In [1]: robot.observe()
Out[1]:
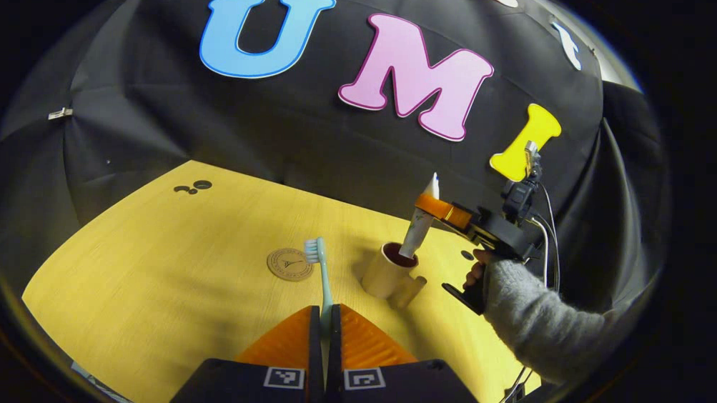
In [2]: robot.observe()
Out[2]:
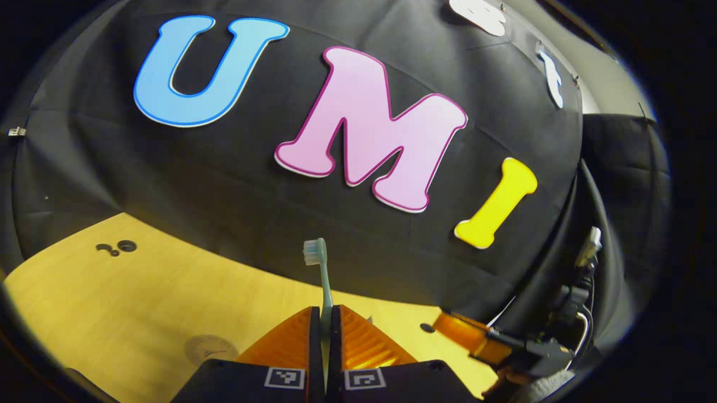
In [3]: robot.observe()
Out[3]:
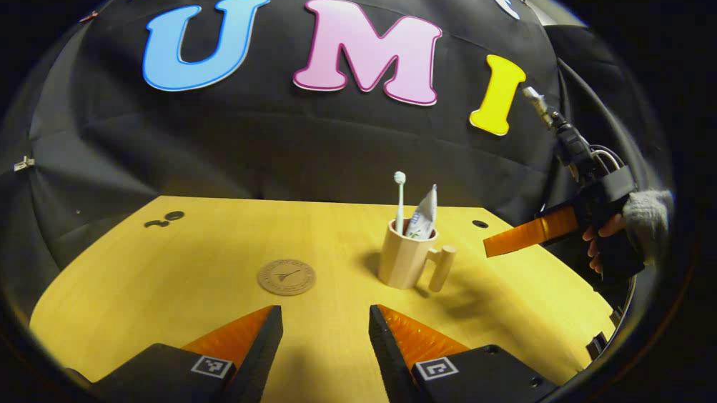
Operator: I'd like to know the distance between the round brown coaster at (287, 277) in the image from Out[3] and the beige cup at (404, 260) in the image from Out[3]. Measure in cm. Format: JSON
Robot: {"estimate_cm": 17.2}
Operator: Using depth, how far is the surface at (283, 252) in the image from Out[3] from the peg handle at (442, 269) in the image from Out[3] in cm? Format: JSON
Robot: {"estimate_cm": 26.1}
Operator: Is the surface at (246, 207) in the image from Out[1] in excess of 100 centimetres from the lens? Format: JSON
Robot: {"estimate": false}
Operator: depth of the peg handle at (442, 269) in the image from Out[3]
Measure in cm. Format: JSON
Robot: {"estimate_cm": 27.8}
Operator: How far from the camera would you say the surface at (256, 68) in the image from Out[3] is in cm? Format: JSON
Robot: {"estimate_cm": 38.4}
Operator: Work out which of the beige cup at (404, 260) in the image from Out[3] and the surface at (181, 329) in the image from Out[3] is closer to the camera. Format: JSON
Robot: {"estimate": "surface at (181, 329) in the image from Out[3]"}
